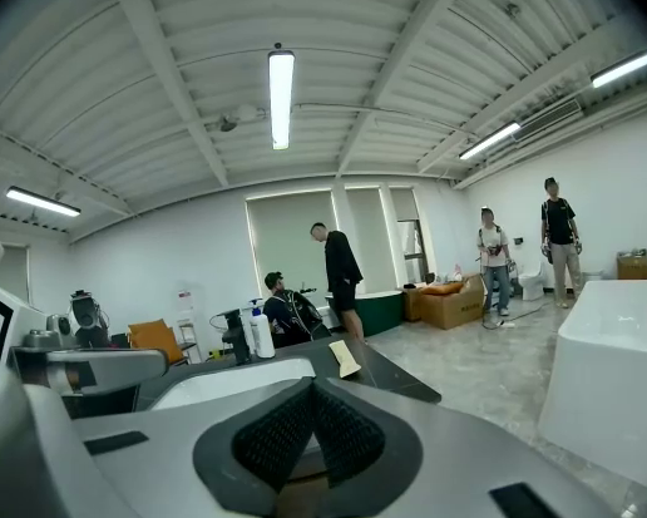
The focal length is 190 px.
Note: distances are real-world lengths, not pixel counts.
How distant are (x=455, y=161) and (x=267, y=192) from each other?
12.725 ft

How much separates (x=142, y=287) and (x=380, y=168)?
4.78 meters

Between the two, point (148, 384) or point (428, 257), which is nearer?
point (148, 384)

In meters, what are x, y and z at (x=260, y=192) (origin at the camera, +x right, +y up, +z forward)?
(-1.089, 1.181, 3.170)

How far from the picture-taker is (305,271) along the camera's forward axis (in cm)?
325.0

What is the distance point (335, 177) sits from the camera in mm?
3502

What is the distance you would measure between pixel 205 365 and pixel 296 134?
281.1 cm

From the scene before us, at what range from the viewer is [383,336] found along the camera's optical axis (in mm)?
2545

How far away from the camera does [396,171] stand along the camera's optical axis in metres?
3.53

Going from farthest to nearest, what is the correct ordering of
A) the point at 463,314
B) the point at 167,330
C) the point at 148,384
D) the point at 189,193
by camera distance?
the point at 189,193, the point at 463,314, the point at 167,330, the point at 148,384

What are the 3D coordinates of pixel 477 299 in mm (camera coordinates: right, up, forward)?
(2190, -507, 2261)

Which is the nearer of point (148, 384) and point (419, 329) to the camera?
point (148, 384)

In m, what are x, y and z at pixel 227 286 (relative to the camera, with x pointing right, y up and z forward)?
(-1.541, -0.420, 2.804)

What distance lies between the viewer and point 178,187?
261.9 centimetres

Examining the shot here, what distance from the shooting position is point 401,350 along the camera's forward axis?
1.99 metres

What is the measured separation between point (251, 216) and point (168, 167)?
1.50 meters

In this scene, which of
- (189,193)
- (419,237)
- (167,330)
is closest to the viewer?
(167,330)

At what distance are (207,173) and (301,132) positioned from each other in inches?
61.66

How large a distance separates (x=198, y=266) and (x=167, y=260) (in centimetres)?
59.1

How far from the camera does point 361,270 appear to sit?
348.2cm

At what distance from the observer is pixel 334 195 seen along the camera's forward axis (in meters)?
3.50

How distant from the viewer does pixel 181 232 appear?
272.6cm
